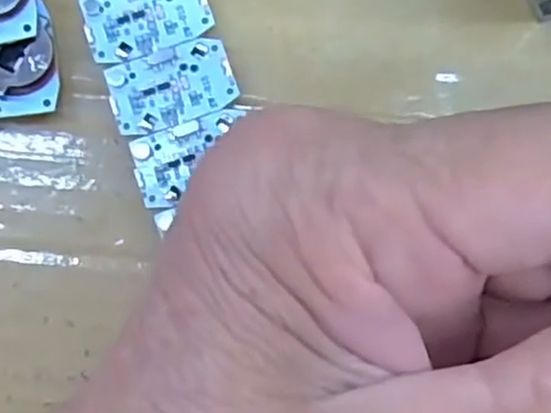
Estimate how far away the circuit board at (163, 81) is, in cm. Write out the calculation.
Edge pixels: (110, 105), (231, 67)
True span ≈ 3.0 cm
Apparent span = √((231 − 110)² + (105 − 67)²) = 127 px
Focal length ≈ 710 px
Depth = focal length × true span / apparent span = 710 × 3.0 / 127 = 16.8 cm
